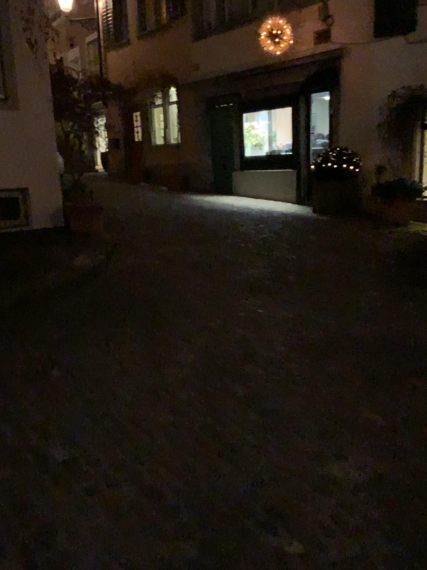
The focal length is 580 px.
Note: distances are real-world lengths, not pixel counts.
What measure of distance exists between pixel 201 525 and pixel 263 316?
2.65 metres

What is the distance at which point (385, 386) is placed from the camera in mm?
3272

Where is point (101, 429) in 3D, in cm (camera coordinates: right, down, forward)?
(-55, 71, 281)

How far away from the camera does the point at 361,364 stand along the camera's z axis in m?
3.60

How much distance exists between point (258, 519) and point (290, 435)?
2.23ft

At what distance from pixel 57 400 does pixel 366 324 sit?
240 centimetres

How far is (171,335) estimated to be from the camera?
13.8 feet

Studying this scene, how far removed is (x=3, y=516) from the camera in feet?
7.08

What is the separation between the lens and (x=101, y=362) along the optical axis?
12.1ft

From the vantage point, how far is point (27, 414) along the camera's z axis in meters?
3.00

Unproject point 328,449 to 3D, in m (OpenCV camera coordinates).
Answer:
(0.52, 0.75, 2.60)

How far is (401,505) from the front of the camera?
2179mm

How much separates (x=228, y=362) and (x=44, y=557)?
190 cm

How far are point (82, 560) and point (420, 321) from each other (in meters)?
3.35

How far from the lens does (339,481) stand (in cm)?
234

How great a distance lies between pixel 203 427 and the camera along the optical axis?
2816mm

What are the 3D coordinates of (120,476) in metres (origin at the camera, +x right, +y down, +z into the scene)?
(-0.39, 0.80, 2.40)
